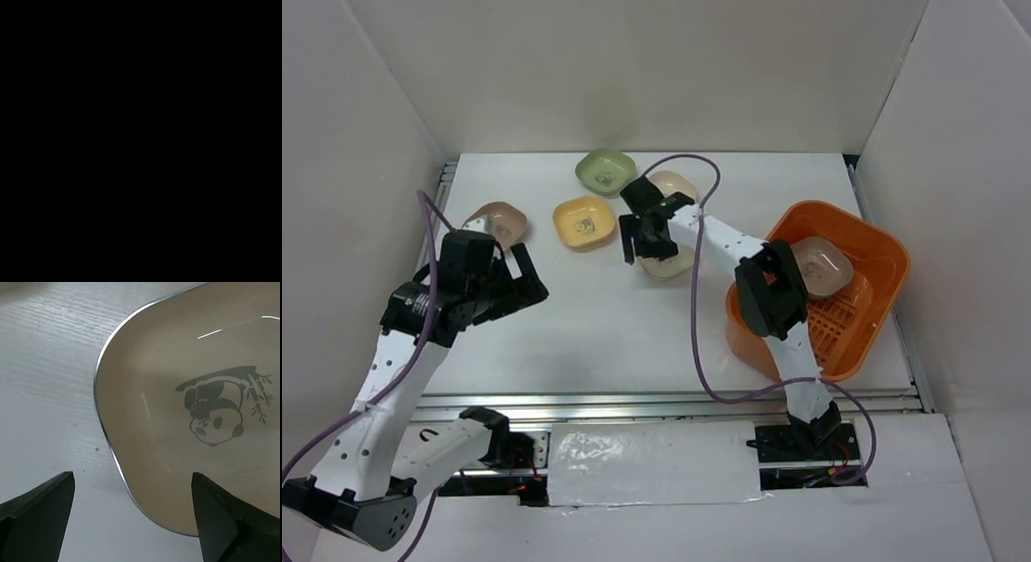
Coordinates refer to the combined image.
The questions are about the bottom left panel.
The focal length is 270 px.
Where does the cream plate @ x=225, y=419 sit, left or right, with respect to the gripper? That's right.
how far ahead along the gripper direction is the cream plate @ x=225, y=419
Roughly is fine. 5 cm more.
